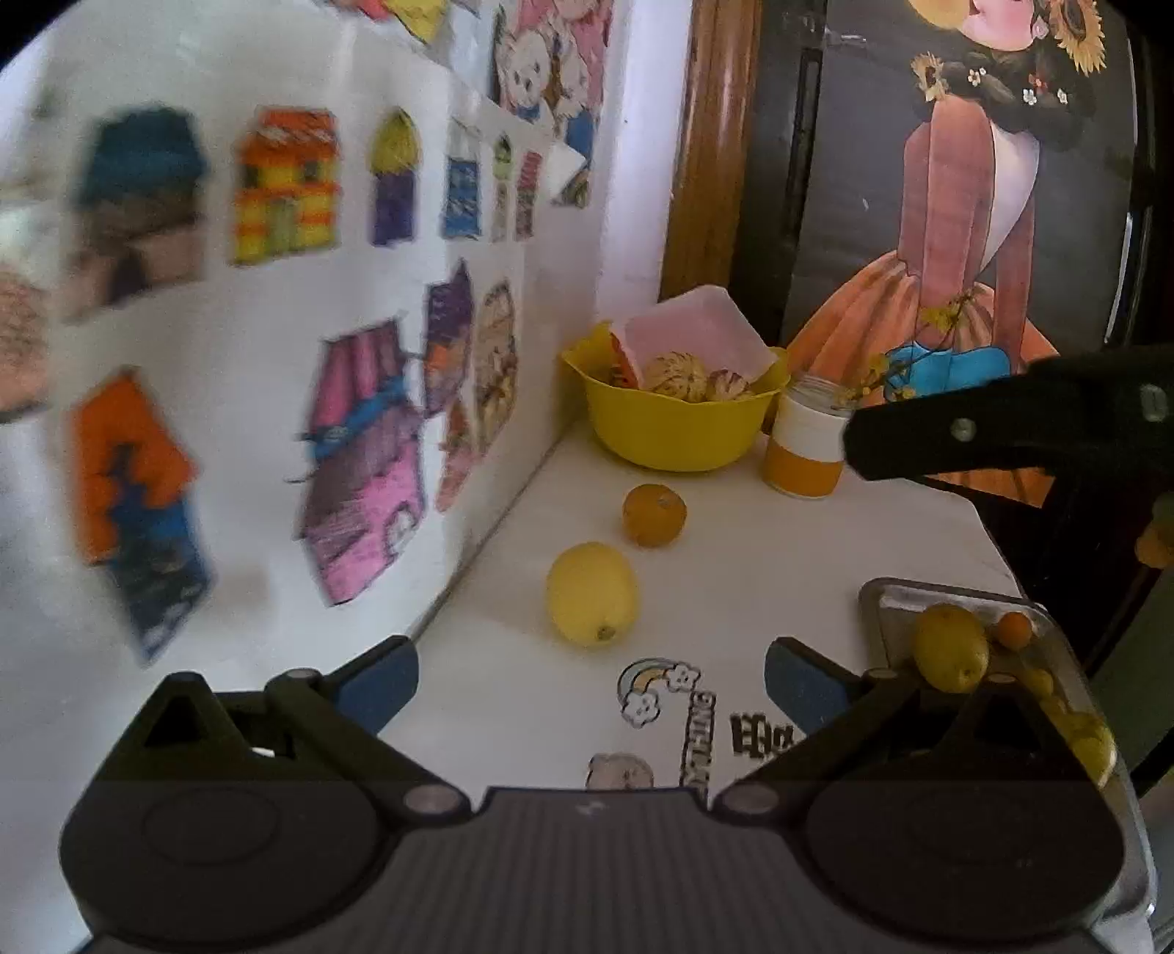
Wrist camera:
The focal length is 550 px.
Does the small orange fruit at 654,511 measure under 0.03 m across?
nope
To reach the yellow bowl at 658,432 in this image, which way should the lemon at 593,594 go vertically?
up
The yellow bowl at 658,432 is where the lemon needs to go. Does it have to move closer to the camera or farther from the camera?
farther
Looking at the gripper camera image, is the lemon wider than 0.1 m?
nope
